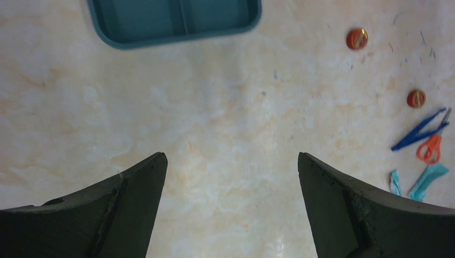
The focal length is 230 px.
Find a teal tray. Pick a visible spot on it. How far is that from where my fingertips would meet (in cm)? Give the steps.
Where the fingertips would meet: at (231, 159), depth ≈ 14.9 cm
Teal tray: at (134, 23), depth ≈ 22.8 cm
Forward = object depth - fingertip depth = 22.8 - 14.9 = 7.9 cm
Right of the fingertips ≈ -9.6 cm
Down from the fingertips ≈ -12.3 cm
Straight-line distance = √(forward² + right² + down²) = √(7.9² + (-9.6)² + (-12.3)²) = 17.5 cm
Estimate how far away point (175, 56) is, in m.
0.24
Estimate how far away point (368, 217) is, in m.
0.07
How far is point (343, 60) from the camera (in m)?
0.29
